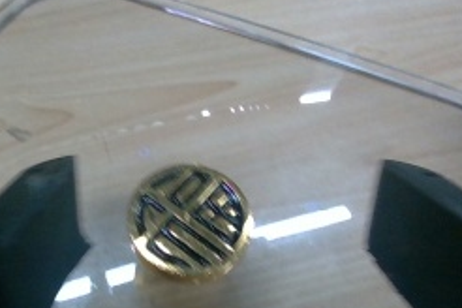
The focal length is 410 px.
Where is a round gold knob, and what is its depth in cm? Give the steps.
Position in the image: (188, 222)
Opposite edges: (132, 206), (246, 237)
Apparent size = √((246 - 132)² + (237 - 206)²) = 118 px
Actual size ≈ 3.1 cm
Depth = focal length · actual size / apparent size = 410 · 3.1 / 118 = 10.8 cm
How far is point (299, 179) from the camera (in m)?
0.158
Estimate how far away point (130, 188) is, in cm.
15.0
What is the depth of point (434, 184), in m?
0.083
